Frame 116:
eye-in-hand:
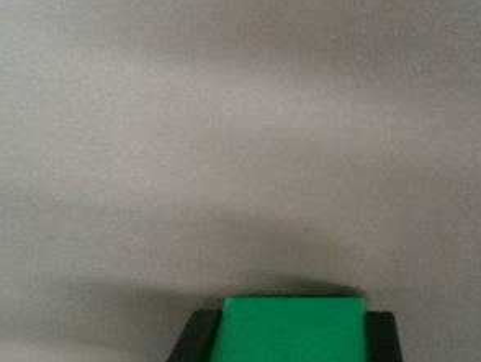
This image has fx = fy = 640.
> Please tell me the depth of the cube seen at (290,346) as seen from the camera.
13.7 centimeters
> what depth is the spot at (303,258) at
15.1 centimeters
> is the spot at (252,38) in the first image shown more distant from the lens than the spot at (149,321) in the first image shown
Nope
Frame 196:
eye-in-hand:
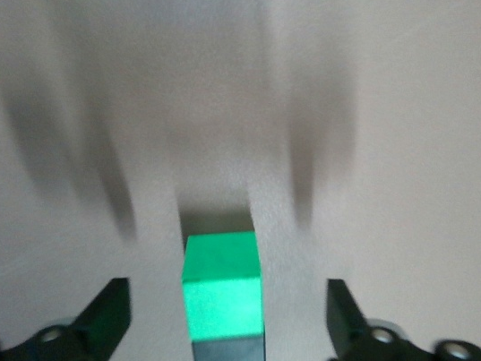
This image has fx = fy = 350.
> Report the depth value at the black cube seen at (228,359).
16.3 centimeters
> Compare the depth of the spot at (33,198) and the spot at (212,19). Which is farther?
The spot at (33,198)
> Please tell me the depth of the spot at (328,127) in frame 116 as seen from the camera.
13.8 centimeters
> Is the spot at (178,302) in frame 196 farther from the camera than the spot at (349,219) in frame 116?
Yep
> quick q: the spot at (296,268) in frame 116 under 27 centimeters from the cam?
Yep
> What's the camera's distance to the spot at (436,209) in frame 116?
14.3 centimeters
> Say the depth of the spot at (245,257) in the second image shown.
15.7 centimeters
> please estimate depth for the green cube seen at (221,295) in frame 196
14.5 centimeters
